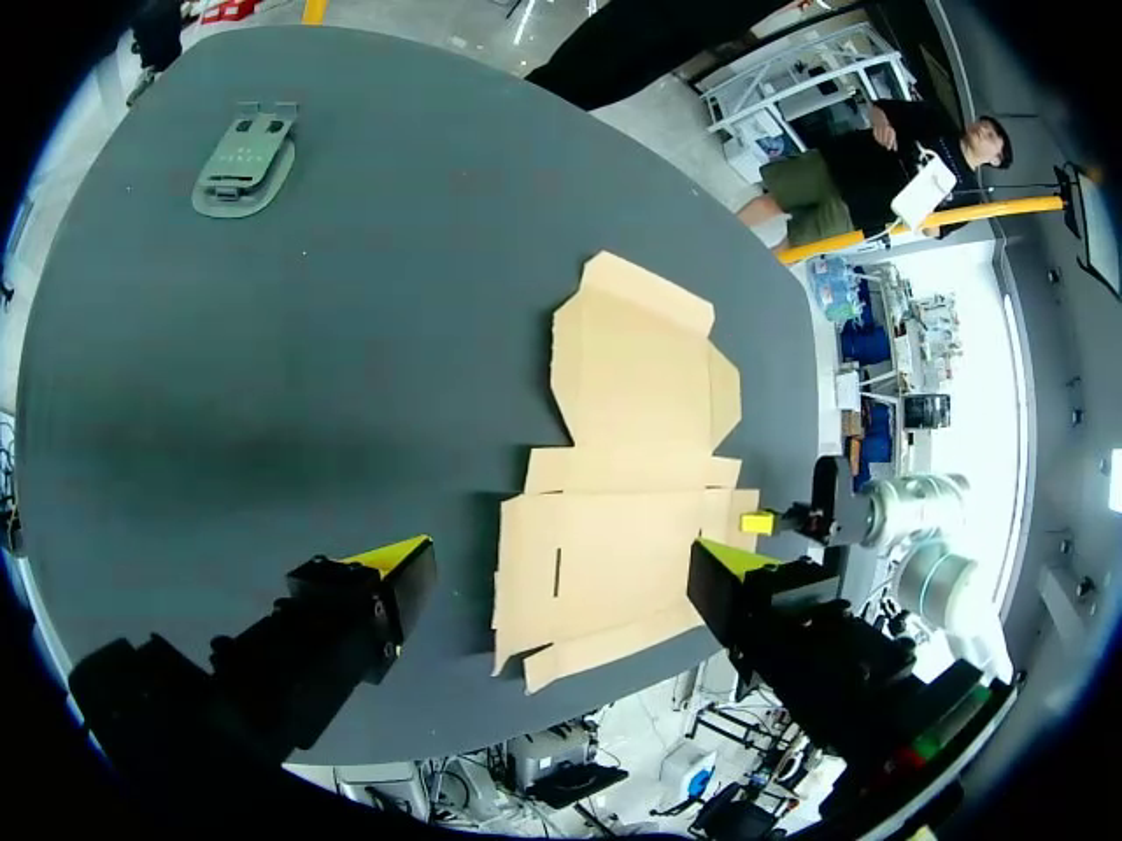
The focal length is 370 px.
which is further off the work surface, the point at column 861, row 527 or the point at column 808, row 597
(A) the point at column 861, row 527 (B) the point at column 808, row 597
(B) the point at column 808, row 597
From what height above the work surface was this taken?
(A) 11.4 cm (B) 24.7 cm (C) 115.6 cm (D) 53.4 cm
(B) 24.7 cm
